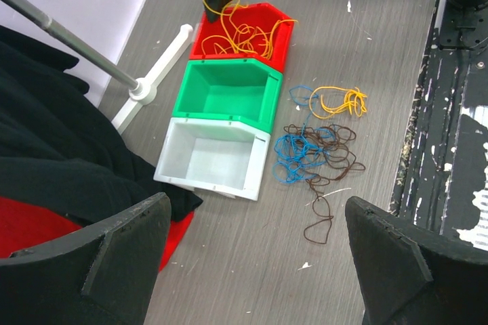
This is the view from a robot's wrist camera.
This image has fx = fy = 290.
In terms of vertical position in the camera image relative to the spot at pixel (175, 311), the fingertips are further up.
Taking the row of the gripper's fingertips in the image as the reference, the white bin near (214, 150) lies above it.
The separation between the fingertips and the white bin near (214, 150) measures 44.3 cm.
